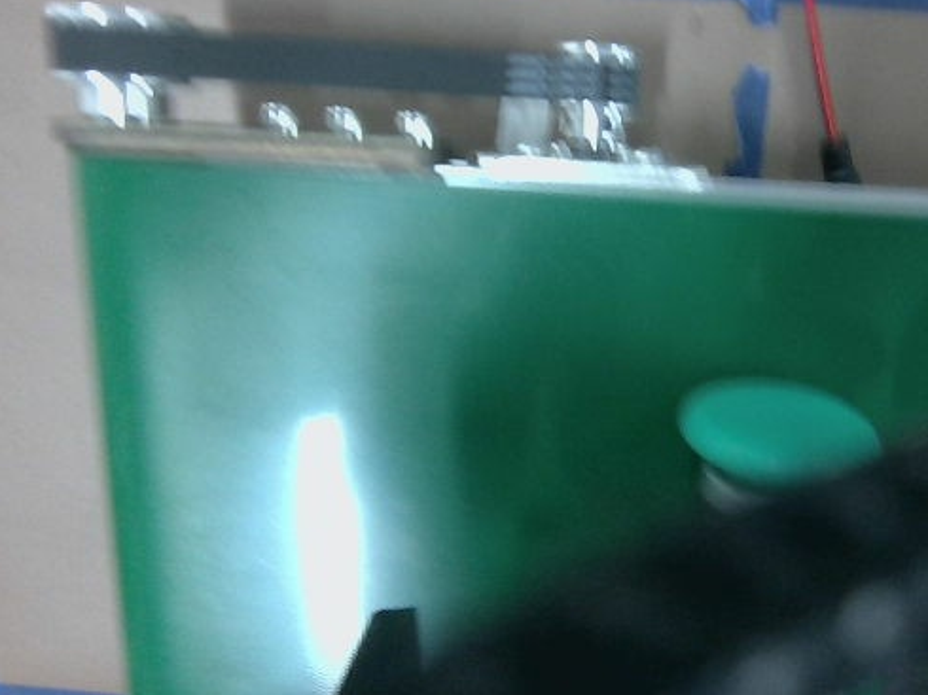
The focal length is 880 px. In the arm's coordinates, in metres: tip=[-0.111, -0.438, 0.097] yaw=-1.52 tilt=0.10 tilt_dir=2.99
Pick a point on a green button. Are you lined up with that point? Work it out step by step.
Green button: pixel (766, 430)
Going straight down, the gripper lands at: (635, 542)
Gap right in the image ~ 0.027 m
Gap up in the image ~ 0.030 m
Image right, in the arm's axes = (cos(yaw), sin(yaw)) = (cos(-1.52), sin(-1.52)) = (0.051, -0.999)
Image up, in the arm's axes = (-sin(yaw), cos(yaw)) = (0.999, 0.051)
Move = gap right * image right + gap up * image up = 0.027 * (0.051, -0.999) + 0.030 * (0.999, 0.051) = (0.031, -0.025) m
Goal = tip + move = (-0.111, -0.438) + (0.031, -0.025) = (-0.080, -0.463) m
Length of the move = sqrt(0.031**2 + (-0.025)**2) = 0.040 m
Lined up (within 0.02 m)? 0.040 >= 0.02, so no
